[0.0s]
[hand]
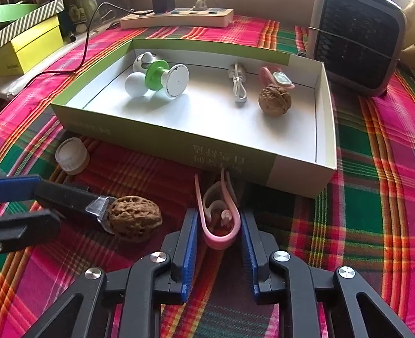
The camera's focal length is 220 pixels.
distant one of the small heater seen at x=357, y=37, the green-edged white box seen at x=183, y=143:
small heater
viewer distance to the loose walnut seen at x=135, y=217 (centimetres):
11
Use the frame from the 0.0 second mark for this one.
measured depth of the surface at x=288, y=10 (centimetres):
40
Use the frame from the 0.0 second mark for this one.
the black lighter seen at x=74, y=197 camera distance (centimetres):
11
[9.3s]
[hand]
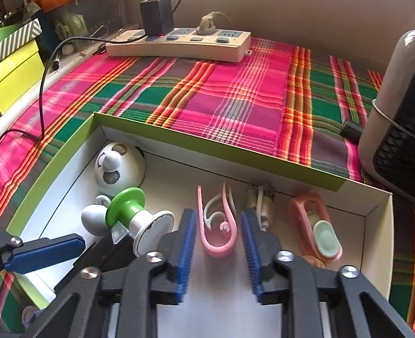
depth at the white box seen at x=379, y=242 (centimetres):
10
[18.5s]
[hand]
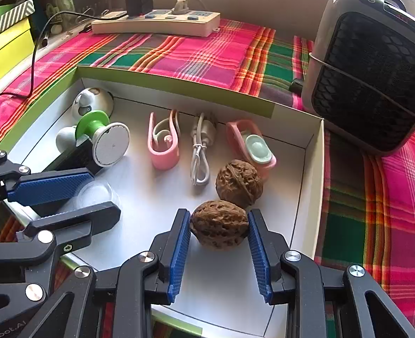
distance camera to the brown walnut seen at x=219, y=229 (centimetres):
10
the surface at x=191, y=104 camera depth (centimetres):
17
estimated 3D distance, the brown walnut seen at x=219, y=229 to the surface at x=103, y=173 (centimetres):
10
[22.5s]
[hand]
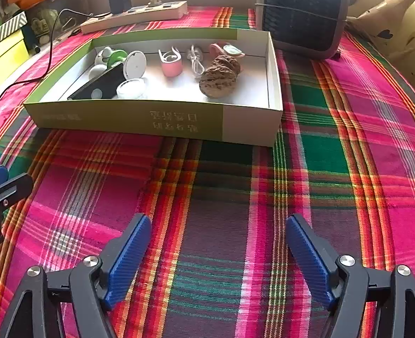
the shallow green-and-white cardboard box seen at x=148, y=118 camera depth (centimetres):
15
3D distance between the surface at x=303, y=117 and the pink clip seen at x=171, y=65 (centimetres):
14
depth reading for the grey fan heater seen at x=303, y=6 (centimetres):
18
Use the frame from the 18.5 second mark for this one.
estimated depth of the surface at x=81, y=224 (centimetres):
9
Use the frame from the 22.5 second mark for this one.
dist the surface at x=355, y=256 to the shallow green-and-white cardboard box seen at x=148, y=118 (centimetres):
16
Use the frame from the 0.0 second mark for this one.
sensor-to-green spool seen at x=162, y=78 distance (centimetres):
19
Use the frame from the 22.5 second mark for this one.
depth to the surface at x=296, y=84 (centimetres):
20
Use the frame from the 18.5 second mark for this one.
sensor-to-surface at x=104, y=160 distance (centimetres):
14
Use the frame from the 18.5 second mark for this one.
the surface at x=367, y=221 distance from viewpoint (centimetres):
13
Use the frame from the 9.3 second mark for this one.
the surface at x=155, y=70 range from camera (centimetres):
28
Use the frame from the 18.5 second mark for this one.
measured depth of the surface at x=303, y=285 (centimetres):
6
